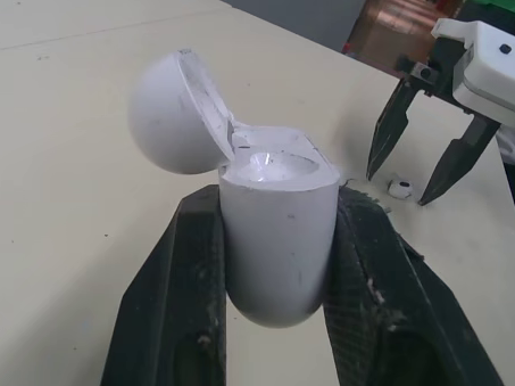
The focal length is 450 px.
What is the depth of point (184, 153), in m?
0.079
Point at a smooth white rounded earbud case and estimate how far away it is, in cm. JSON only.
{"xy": [263, 232], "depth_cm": 7.2}
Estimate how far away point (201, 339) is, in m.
0.059
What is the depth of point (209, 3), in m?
0.597
